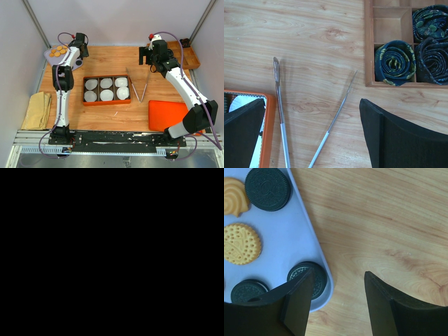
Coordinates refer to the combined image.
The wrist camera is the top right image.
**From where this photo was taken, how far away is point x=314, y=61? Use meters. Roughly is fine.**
approx. 0.39 m

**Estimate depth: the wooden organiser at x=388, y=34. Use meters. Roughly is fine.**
approx. 0.42 m

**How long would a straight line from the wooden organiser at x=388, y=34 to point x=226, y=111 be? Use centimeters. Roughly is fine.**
approx. 41 cm

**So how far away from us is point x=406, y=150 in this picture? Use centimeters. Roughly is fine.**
approx. 8 cm

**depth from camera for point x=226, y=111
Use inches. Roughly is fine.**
approx. 13 in

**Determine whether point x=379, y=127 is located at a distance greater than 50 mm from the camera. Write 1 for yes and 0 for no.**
1

